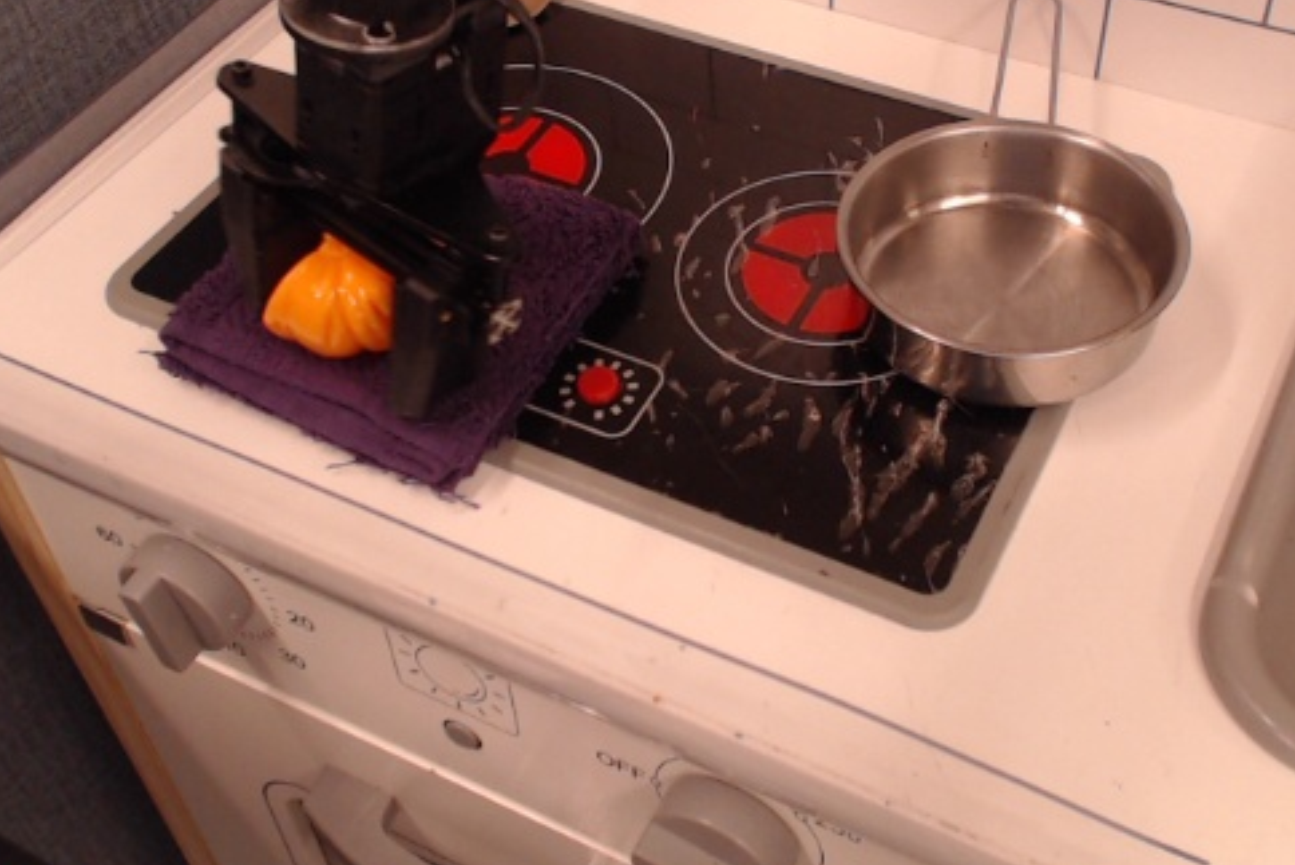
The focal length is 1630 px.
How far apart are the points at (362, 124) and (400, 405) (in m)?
0.080
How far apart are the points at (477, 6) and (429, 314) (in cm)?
7.5
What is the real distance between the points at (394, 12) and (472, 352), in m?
0.102
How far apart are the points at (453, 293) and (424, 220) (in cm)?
1.9
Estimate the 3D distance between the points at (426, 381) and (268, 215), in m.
0.066
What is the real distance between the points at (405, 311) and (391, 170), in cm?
3.5
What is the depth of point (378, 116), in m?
0.382
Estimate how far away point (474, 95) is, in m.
0.407
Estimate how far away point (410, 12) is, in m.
0.372
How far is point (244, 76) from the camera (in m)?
0.424
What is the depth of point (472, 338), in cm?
42.9
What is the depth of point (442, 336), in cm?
40.1
